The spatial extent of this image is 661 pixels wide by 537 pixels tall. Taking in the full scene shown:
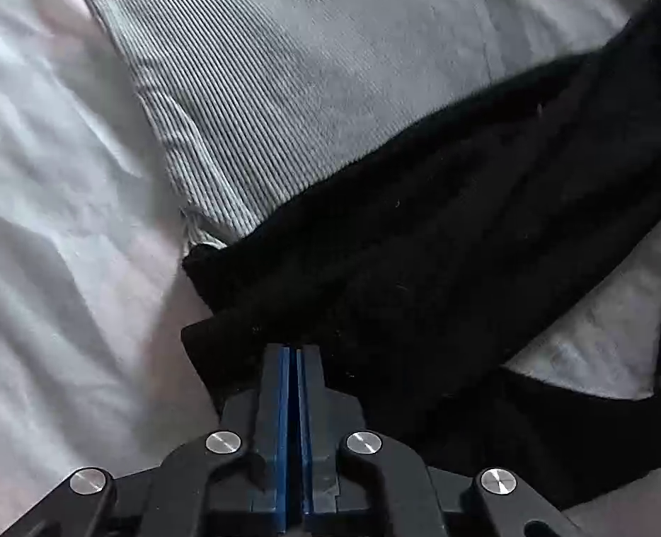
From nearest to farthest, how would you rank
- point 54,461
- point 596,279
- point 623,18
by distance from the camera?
point 54,461 < point 596,279 < point 623,18

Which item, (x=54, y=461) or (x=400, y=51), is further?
(x=400, y=51)

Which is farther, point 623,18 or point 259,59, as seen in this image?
point 623,18

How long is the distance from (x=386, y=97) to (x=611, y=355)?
0.533 ft

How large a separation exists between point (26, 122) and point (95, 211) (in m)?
0.072

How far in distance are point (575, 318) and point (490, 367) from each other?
51 mm

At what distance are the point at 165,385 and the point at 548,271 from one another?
0.534 ft

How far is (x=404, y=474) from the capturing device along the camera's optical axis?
70mm

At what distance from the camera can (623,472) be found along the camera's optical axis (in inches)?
6.33

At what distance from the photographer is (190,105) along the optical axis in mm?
182

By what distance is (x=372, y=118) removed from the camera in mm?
188

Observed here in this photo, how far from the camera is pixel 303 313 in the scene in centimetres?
16.0

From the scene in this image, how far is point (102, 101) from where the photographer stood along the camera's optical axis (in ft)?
0.588

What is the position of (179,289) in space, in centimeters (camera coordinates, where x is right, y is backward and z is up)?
(-6.0, -16.6, -0.9)

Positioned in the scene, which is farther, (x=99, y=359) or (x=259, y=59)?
(x=259, y=59)

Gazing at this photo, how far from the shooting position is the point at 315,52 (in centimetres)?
19.3

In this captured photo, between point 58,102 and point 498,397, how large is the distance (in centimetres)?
24.8

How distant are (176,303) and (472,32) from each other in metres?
0.203

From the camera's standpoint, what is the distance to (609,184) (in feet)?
0.575

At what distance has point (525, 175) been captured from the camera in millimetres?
176

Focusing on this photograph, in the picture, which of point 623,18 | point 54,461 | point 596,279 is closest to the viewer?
point 54,461

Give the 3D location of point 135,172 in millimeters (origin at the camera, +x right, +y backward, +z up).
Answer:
(-84, -173, 41)

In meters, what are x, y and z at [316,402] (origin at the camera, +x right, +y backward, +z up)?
(-0.003, -0.094, -0.030)
